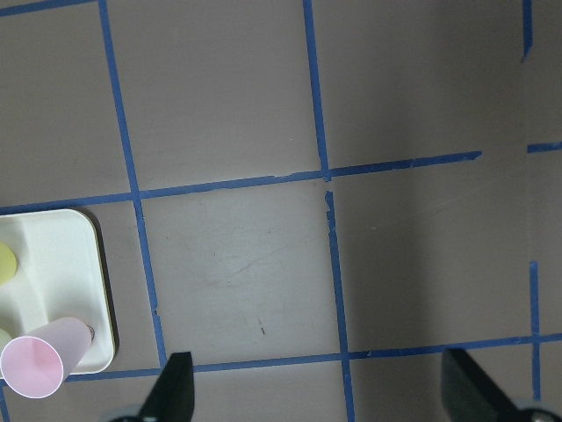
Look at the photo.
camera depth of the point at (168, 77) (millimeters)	487
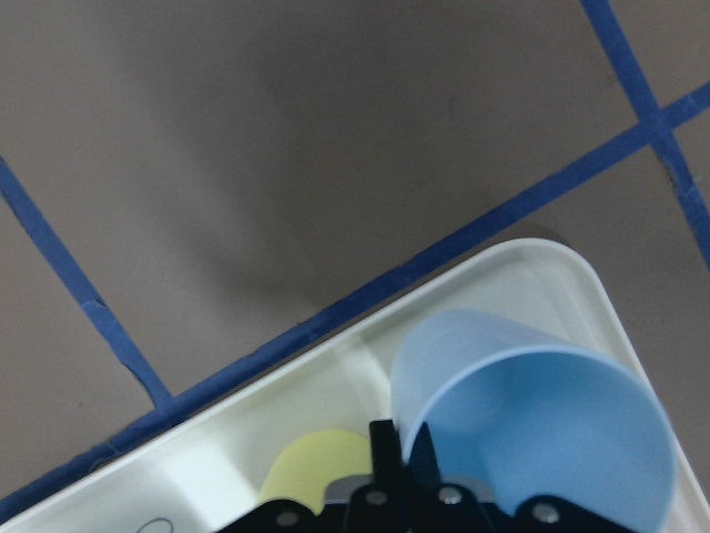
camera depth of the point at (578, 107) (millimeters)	211
